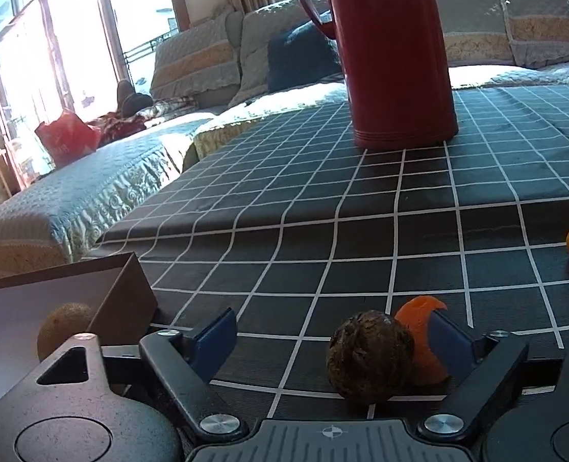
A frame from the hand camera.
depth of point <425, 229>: 25.6cm
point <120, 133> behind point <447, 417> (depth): 162.4cm
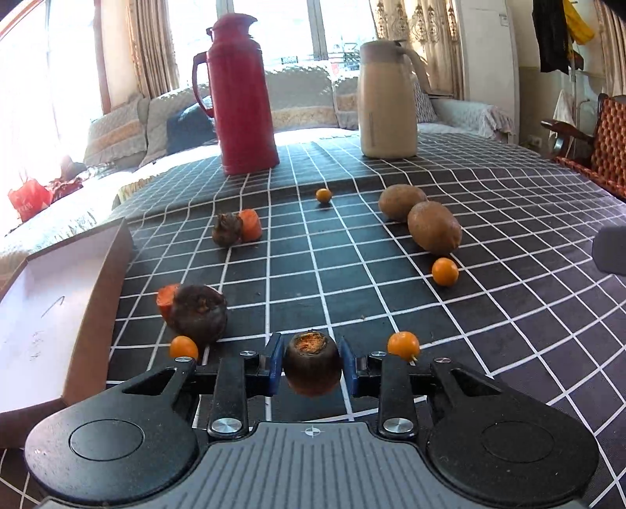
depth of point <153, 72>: 171.3cm
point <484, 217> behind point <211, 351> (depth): 13.7cm
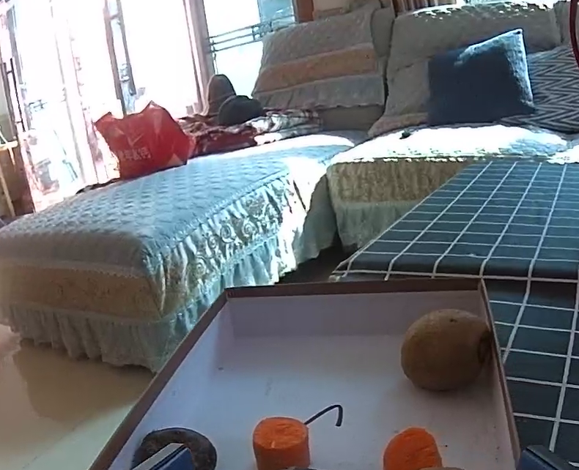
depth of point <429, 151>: 155.2cm
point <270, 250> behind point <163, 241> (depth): 30.4cm
